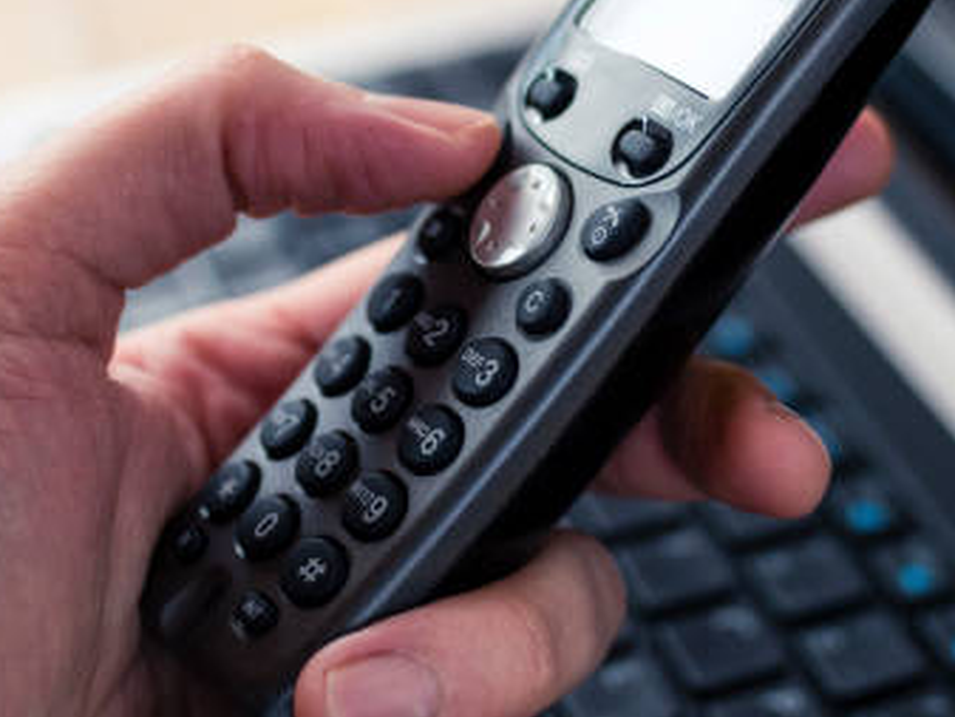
length of the phone keypad at (389, 403) (centimeters): 7.6
distance the lcd display screen at (690, 12) to the black cordless telephone at (576, 239) (centimeters): 3.2
